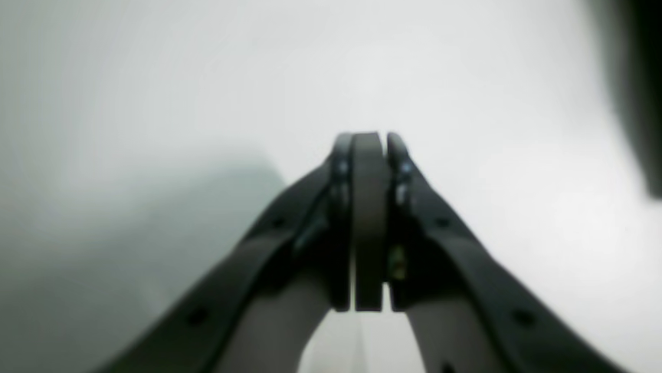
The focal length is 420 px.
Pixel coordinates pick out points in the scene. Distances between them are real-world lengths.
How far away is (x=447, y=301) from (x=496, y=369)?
0.019 m

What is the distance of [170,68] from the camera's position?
173 millimetres

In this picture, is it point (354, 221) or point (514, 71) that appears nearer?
point (354, 221)

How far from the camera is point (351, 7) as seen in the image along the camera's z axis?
0.168 metres

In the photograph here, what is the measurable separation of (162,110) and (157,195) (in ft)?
0.111

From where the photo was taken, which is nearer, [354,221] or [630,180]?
[354,221]

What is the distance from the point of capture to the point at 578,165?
15.2 centimetres

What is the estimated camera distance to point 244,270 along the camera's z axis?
0.075m

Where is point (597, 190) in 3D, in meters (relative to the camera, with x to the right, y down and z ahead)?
(0.102, 0.002, 0.151)

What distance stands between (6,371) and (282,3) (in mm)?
176

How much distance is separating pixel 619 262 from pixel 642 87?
0.070 meters

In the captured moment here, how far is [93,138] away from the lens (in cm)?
17.4

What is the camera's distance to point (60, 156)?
0.174 meters

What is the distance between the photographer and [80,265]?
0.169 m

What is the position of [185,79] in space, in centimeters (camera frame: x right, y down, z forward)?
(-5.8, -4.4, 17.2)

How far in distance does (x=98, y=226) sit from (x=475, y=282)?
153 millimetres

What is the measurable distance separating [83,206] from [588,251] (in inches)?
7.66

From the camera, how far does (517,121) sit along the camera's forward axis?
156 mm

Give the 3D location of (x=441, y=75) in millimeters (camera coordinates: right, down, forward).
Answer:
(44, -44, 161)

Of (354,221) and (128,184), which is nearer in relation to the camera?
(354,221)

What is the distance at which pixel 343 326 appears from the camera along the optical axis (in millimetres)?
159
